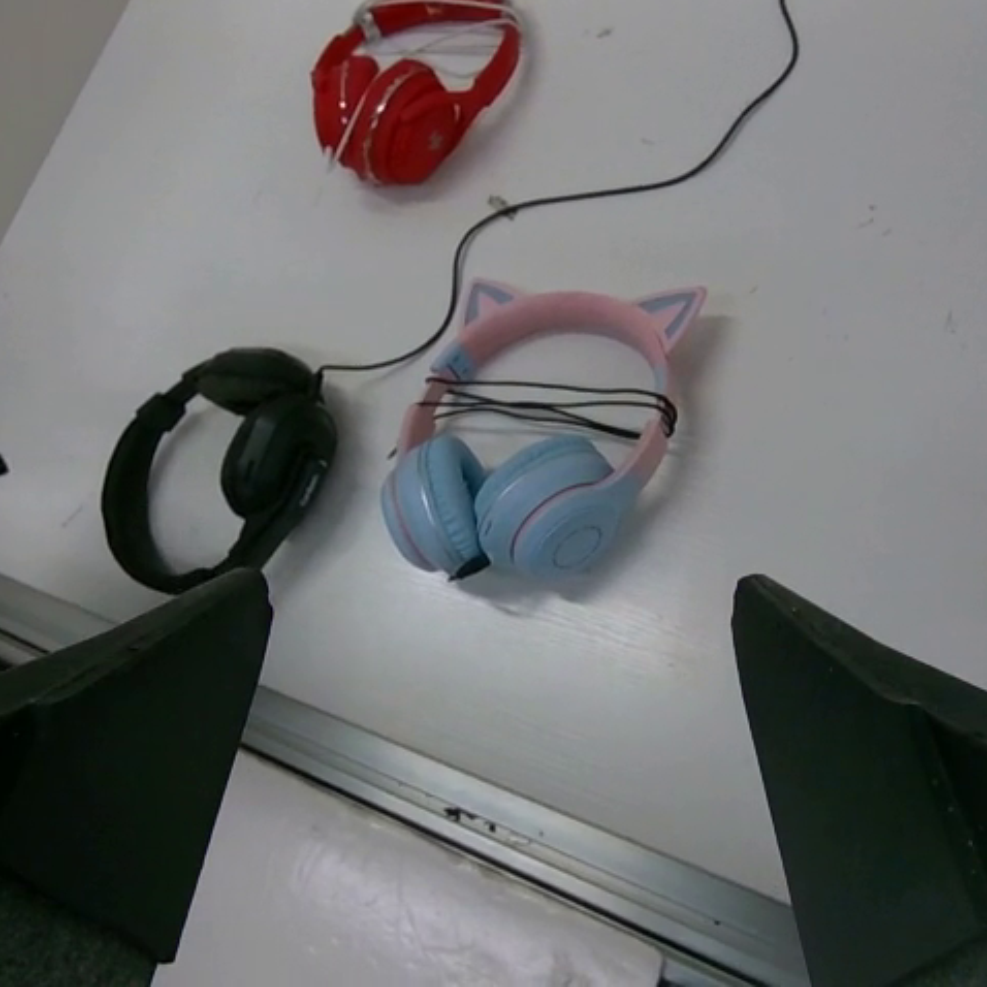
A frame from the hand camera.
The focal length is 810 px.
**Please report the offset of the pink-and-blue cat-ear headphones from the fingertips as a signed x, y, z triple in centimetres along the camera axes x right, y down, z forward.**
(1.2, -0.2, 29.1)

**Tell me where the earcup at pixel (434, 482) is, measured from the fingertips: x, y, z in centimetres, camera axes x right, y down, z forward.**
(-4.8, -2.1, 31.7)

**Give the coordinates of the padded headband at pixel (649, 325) relative to where the fingertips meet when the gripper is closed, in centimetres, camera axes x right, y down, z forward.**
(8.0, -11.8, 34.9)

